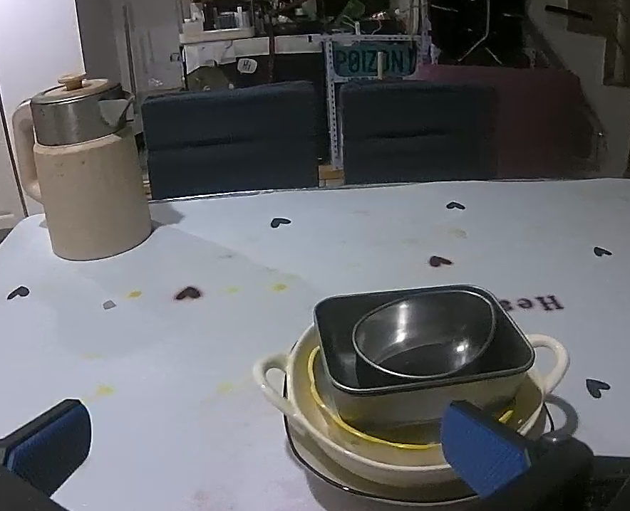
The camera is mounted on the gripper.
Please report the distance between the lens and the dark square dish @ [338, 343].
Around 35.7 cm

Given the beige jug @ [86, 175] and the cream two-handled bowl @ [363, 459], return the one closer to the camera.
The cream two-handled bowl

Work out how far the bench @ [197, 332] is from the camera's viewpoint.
Around 51.9 cm

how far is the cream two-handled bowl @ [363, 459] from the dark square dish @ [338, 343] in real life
Around 8.4 cm

